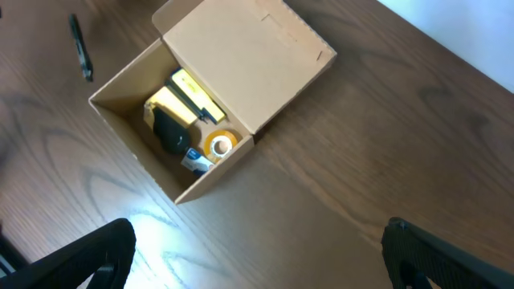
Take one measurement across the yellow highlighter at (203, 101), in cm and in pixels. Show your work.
Physical span ≈ 11.0 cm
Opposite edges: (175, 72), (221, 120)
Apparent span = √((221 - 175)² + (120 - 72)²) = 66 px
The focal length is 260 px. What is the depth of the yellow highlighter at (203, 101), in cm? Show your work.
Distance = focal length × physical span / apparent span = 260 × 11.0 / 66 = 43.3 cm
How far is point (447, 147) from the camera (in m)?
0.43
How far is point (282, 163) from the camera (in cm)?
43.4
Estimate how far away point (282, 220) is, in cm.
42.0
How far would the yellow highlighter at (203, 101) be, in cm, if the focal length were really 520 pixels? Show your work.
Distance = focal length × physical span / apparent span = 520 × 11.0 / 66 = 86.7 cm
